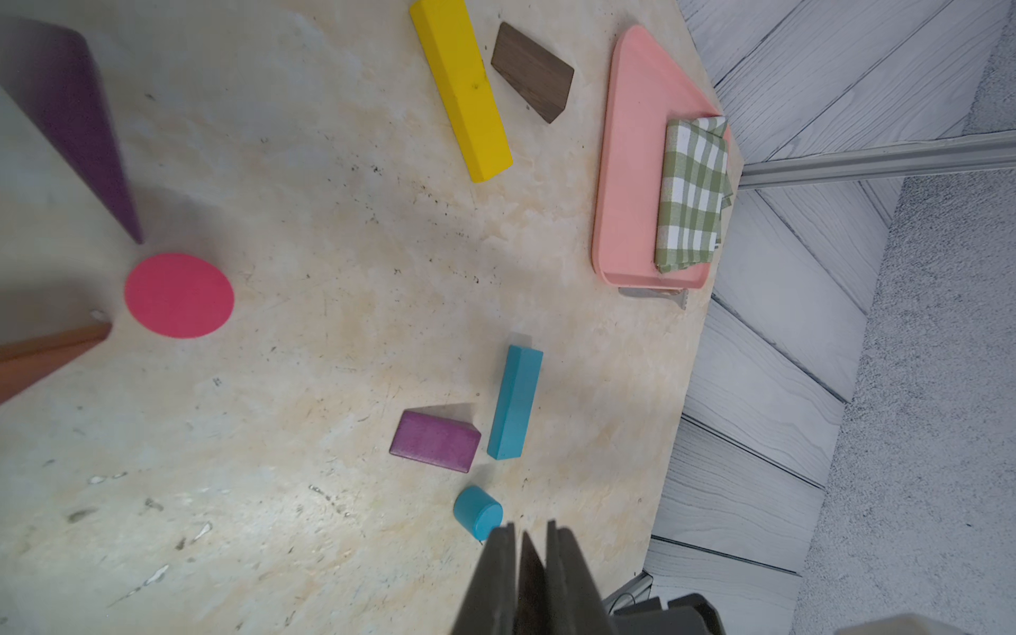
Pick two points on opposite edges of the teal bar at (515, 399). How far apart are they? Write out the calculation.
Physical size ≈ 9.1 cm
Opposite edges: (502, 459), (527, 348)
Apparent size = √((527 − 502)² + (459 − 348)²) = 114 px
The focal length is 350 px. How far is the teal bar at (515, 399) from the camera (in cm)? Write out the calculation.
Distance from the camera = focal length × physical size ÷ apparent size = 350 × 9.1 ÷ 114 = 27.9 cm
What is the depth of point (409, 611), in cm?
27.8
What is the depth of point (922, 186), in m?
0.526
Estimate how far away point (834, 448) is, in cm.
56.8
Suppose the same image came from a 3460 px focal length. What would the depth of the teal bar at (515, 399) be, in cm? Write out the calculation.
Distance from the camera = focal length × physical size ÷ apparent size = 3460 × 9.1 ÷ 114 = 276.2 cm
